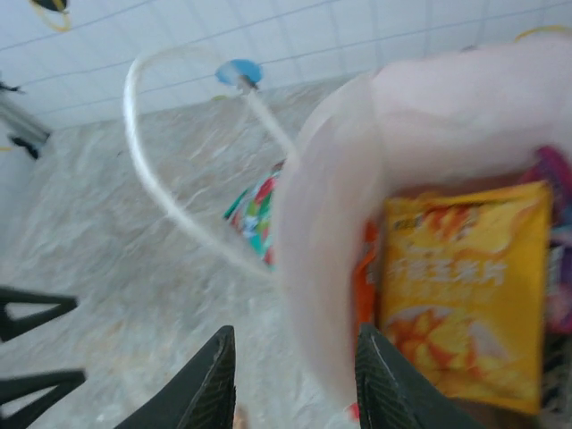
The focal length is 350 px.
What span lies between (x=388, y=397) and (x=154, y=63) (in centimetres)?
70.3

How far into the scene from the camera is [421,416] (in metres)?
0.053

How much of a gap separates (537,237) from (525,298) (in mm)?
37

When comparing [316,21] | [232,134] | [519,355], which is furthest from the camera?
[232,134]

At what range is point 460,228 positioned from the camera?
0.798 feet

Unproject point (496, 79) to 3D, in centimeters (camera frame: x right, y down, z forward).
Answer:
(12.0, -7.8, 20.0)

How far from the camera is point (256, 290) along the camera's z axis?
457mm

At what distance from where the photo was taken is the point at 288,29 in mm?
543

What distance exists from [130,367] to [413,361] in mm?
392

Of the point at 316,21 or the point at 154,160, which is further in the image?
the point at 154,160

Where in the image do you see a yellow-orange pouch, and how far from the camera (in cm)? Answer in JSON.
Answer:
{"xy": [465, 295], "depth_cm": 23.3}

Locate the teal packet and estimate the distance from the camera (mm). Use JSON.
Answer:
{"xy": [259, 214], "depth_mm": 470}

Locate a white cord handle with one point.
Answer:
(172, 207)

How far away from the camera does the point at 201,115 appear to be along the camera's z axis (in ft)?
2.176

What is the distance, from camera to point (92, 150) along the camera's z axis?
2.426 ft

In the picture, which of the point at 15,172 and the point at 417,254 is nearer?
the point at 417,254

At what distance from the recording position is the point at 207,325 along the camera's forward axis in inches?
18.05

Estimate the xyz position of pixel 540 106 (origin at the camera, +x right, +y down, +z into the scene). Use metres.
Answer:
(0.152, -0.066, 0.210)

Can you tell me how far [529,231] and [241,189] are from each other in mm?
402

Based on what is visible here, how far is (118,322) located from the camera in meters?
0.511
